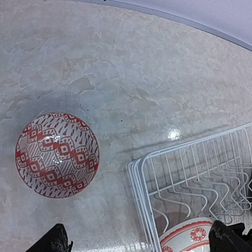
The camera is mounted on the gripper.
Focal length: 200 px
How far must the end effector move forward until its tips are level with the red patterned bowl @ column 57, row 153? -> 15.5cm
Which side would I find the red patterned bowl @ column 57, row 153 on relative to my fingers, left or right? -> Left
